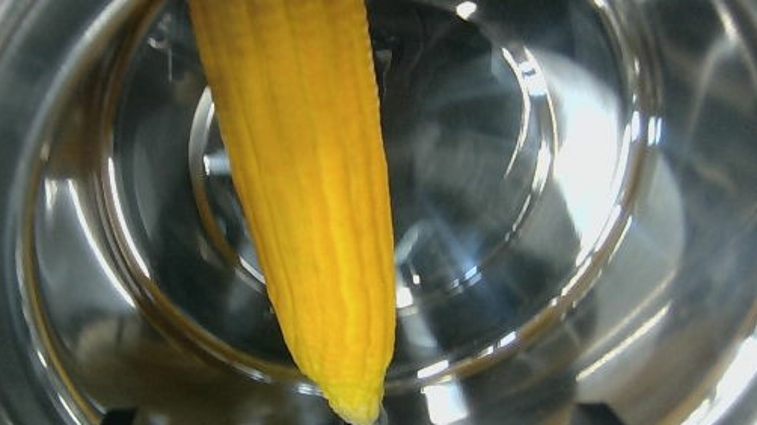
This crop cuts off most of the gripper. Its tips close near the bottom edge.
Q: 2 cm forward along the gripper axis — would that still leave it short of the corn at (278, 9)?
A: yes
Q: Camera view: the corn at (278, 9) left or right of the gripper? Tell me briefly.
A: Left.
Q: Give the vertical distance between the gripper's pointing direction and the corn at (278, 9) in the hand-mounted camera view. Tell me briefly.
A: 9.7 cm up relative to the gripper axis.
